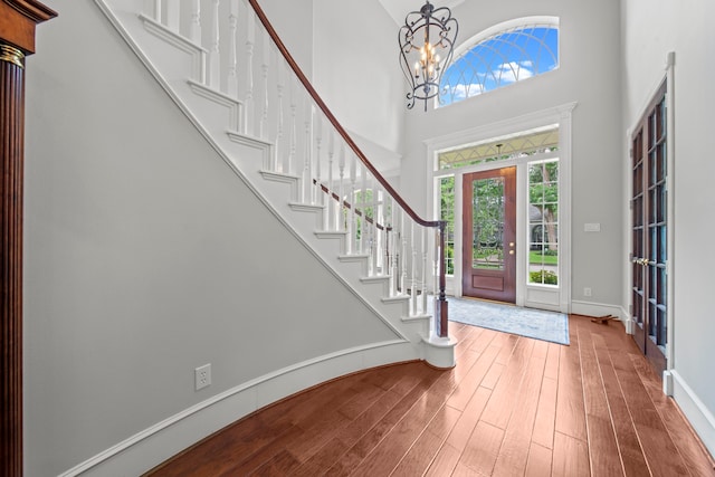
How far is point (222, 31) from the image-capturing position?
89.0 inches

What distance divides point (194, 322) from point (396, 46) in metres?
5.51

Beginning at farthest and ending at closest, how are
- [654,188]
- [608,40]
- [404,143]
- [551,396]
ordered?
[404,143], [608,40], [654,188], [551,396]

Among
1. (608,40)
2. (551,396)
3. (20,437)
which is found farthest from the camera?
(608,40)

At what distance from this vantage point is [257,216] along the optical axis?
1.60 meters

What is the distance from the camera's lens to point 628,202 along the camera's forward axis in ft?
10.0

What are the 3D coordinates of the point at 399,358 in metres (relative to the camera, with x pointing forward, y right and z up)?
(2.26, 0.34, -0.96)

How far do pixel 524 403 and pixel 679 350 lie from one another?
0.99 m

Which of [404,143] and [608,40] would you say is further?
[404,143]

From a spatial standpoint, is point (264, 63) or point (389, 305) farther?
point (389, 305)

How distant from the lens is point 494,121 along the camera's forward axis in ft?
14.0

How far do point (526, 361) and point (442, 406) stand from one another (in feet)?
3.44

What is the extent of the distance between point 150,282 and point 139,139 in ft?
2.01

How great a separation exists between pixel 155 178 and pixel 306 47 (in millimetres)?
2642

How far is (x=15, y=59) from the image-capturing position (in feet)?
2.52

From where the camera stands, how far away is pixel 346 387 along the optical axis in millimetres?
1902

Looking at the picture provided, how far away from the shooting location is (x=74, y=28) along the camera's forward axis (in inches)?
40.4

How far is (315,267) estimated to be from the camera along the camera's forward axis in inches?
73.9

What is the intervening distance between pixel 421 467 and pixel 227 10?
11.0 feet

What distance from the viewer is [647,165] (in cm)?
242

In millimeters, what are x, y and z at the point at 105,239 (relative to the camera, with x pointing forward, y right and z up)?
(1115, -995, -4)

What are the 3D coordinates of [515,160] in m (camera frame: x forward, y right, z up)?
(4.17, 2.34, 1.16)

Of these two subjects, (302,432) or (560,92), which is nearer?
(302,432)
